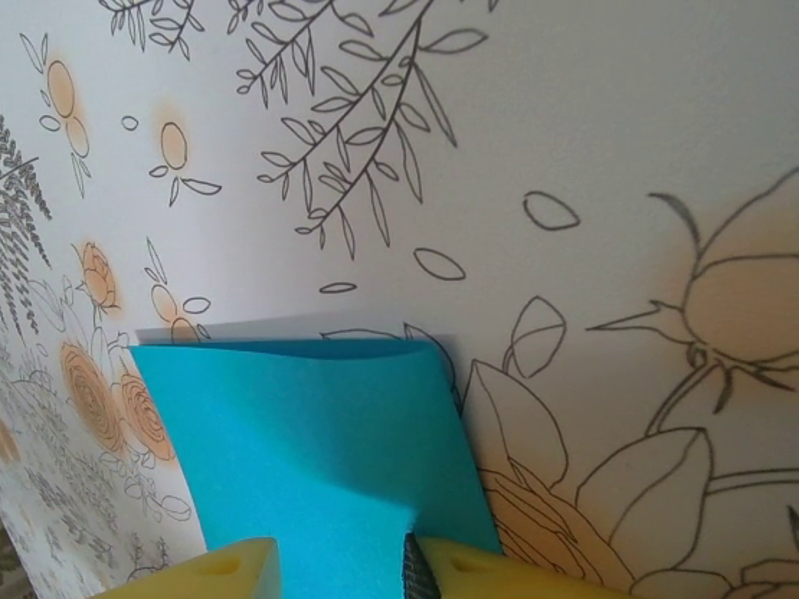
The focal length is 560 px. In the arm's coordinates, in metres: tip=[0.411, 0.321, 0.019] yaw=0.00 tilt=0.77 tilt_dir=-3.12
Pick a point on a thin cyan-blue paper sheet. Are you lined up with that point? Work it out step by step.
Thin cyan-blue paper sheet: at (327, 447)
Where the gripper would land if lowered vertically: (375, 537)
Error right in the picture ≈ -0.010 m
Error up in the picture ≈ 0.015 m
Picture right, in the arm's axes = (cos(yaw), sin(yaw)) = (cos(0.00), sin(0.00)) = (1.000, 0.000)
Picture up, in the arm's axes = (-sin(yaw), cos(yaw)) = (0.000, 1.000)
Move = error right · picture right + error up · picture up = -0.010 · (1.000, 0.000) + 0.015 · (0.000, 1.000) = (-0.010, 0.015) m
New position = tip + move = (0.411, 0.321) + (-0.010, 0.015) = (0.401, 0.336) m
Length of the move = √((-0.010)² + 0.015²) = 0.018 m
Lined up (within 0.02 m)? 0.018 < 0.02, so yes
